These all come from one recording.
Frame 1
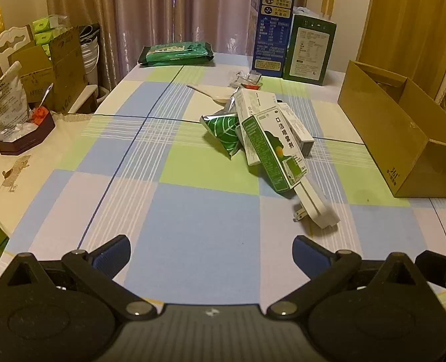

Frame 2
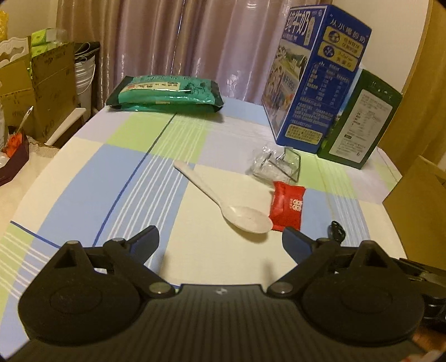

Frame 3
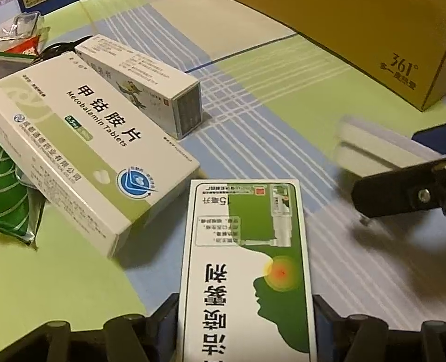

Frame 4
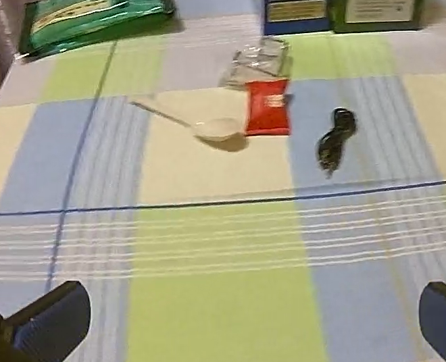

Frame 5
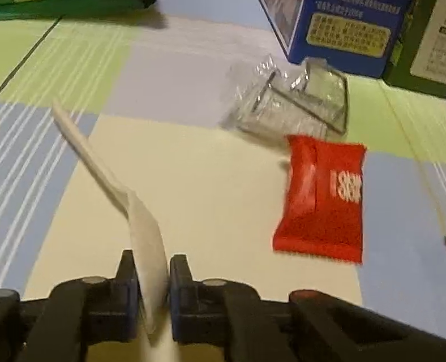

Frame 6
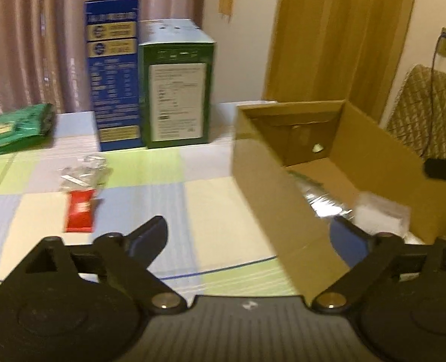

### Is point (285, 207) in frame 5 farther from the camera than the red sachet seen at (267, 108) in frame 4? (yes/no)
No.

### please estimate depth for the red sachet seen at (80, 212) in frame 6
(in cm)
Roughly 37.0 cm.

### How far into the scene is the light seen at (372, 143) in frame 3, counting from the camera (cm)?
Roughly 15.5 cm.

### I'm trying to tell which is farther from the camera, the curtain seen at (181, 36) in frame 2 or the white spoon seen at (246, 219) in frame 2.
The curtain.

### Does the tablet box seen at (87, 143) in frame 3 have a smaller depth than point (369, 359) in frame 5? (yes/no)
No.

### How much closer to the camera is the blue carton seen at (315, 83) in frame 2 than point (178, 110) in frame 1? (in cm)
20.8 cm.

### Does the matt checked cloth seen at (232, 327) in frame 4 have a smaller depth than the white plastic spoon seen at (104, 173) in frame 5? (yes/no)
No.

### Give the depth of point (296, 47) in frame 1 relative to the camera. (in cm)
Roughly 59.1 cm.

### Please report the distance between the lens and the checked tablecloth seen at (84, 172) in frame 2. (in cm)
Roughly 23.3 cm.

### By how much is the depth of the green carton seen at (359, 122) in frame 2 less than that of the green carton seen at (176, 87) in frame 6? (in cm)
14.0 cm.

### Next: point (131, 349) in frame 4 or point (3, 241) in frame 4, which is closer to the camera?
Point (131, 349) in frame 4.

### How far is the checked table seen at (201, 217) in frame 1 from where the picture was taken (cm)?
Roughly 31.9 cm.

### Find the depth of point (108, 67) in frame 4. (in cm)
Roughly 62.7 cm.

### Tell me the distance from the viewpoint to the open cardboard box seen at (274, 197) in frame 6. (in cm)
Roughly 33.5 cm.

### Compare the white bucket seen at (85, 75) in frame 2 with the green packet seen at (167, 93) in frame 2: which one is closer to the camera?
The green packet.

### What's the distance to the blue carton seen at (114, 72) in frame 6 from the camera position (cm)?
Roughly 42.2 cm.

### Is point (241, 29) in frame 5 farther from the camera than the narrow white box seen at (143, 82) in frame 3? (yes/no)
Yes.

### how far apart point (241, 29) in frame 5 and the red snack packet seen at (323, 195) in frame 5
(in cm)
Roughly 23.2 cm.

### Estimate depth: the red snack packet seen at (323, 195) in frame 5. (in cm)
Roughly 20.2 cm.

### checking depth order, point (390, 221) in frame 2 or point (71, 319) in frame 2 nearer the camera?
Point (71, 319) in frame 2.

